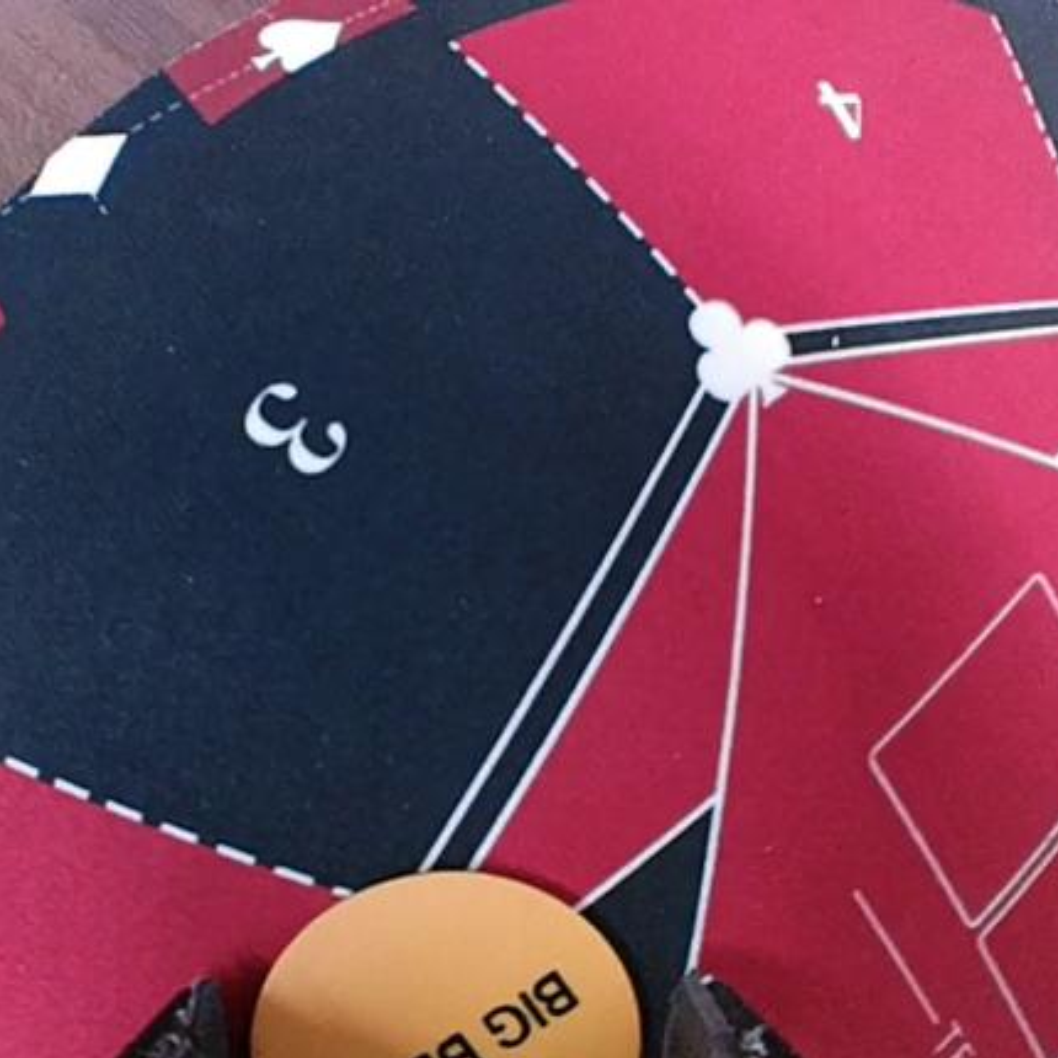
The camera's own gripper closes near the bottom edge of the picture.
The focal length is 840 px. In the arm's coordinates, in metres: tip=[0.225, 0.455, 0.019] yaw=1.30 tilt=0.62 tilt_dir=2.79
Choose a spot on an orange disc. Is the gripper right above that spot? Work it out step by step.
Orange disc: pixel (446, 1027)
Spot straight below the gripper: (454, 1030)
Error right in the picture ≈ -0.001 m
Error up in the picture ≈ 0.001 m
Picture right, in the arm's axes = (cos(yaw), sin(yaw)) = (cos(1.30), sin(1.30)) = (0.267, 0.964)
Picture up, in the arm's axes = (-sin(yaw), cos(yaw)) = (-0.964, 0.267)
Move = error right × picture right + error up × picture up = -0.001 × (0.267, 0.964) + 0.001 × (-0.964, 0.267) = (-0.001, -0.001) m
Target = tip + move = (0.225, 0.455) + (-0.001, -0.001) = (0.224, 0.454) m
Distance to move = √((-0.001)² + (-0.001)²) = 0.001 m
Lined up (within 0.02 m)? 0.001 < 0.02, so yes
